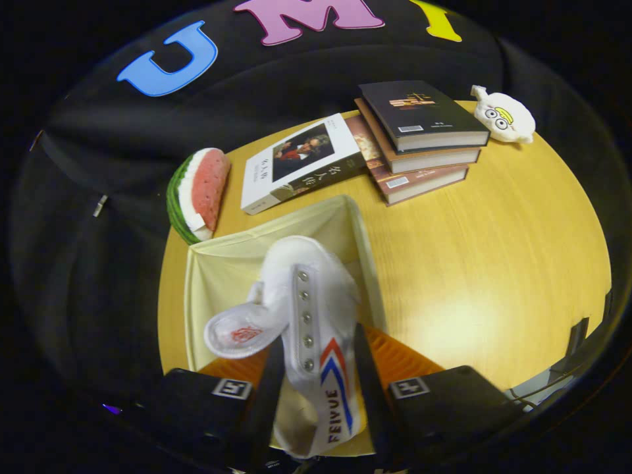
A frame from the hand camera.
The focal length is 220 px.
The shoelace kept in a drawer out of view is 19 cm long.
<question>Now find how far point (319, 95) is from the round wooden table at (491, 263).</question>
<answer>68.3 cm</answer>
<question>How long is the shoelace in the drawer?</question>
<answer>19 cm</answer>
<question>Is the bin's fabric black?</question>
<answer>No, it's pale yellow</answer>
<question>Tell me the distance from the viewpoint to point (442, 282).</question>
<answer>27.9 cm</answer>
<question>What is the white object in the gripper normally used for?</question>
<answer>Wearing on a foot</answer>
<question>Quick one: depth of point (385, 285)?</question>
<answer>31.0 cm</answer>
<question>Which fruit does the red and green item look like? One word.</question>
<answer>Watermelon</answer>
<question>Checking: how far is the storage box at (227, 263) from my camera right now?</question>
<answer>25.8 cm</answer>
